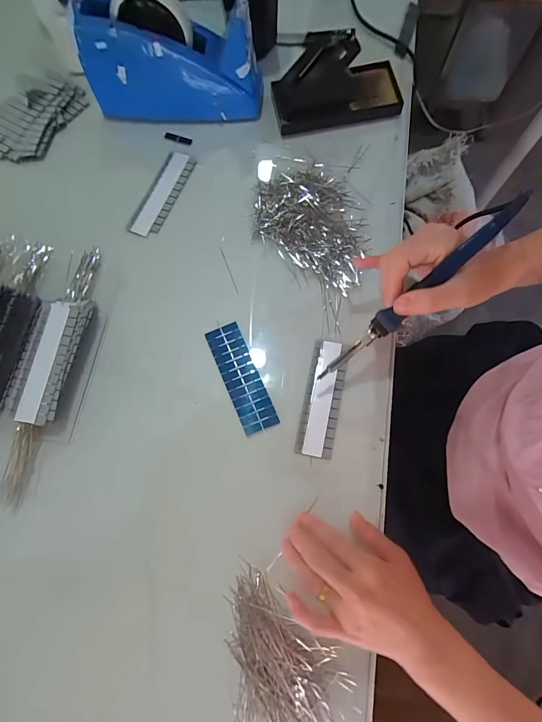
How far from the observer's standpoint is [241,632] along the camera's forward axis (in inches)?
12.66

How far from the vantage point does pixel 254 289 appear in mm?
431

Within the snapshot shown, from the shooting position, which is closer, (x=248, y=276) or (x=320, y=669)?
(x=320, y=669)

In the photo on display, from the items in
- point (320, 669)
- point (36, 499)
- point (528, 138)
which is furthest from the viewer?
point (528, 138)

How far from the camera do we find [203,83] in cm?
47.1

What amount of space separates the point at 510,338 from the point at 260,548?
41.5 centimetres

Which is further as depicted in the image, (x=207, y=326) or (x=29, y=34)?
(x=29, y=34)

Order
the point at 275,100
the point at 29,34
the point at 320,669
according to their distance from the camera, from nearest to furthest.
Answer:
the point at 320,669
the point at 275,100
the point at 29,34

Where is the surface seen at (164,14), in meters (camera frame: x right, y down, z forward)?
(-0.112, -0.361, 0.393)

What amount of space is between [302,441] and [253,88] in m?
0.440

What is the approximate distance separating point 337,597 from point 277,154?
507mm

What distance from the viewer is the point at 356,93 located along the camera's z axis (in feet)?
1.628

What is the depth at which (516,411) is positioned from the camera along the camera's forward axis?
371 millimetres

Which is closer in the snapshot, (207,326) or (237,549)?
(237,549)

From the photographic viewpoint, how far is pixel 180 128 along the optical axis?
494 millimetres

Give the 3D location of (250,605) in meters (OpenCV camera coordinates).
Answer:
(-0.019, 0.231, 0.328)

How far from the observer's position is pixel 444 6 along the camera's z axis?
1.115m

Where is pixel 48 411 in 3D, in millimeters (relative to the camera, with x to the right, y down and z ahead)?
(-227, 52, 365)

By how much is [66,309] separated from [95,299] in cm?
3.9

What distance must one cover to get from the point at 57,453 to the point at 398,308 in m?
0.373

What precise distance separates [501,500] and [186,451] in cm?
34.1

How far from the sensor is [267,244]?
1.458ft

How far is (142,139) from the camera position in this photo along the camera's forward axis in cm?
49.7
